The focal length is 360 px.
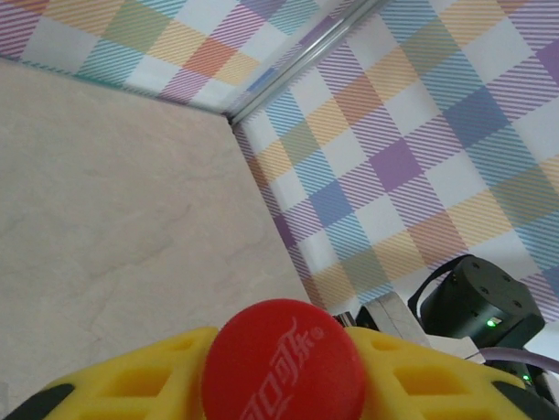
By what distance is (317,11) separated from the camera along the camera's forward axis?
76.0cm

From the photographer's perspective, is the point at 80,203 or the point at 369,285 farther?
the point at 369,285

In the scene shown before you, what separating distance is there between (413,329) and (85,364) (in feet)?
1.235

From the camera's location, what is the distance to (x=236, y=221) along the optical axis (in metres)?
0.754

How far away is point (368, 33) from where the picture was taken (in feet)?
2.617

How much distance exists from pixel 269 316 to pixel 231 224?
0.673 metres

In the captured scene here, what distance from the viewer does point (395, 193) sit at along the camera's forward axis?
783 millimetres

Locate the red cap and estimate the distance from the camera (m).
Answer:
(284, 364), 0.065 m

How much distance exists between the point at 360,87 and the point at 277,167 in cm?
28.3

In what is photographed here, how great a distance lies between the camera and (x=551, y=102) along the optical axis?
63.2 cm

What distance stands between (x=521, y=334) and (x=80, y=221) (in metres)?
0.511

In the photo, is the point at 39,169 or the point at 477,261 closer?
the point at 477,261

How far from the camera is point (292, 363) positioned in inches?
2.57

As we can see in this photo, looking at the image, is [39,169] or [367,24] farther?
[367,24]

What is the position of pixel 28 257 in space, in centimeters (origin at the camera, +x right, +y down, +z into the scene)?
(-29.5, 5.6, 41.8)

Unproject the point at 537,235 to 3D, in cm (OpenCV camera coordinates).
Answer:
(47.2, 4.7, 65.1)

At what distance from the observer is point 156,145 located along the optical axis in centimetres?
68.1

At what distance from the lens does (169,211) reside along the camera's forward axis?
62.3cm
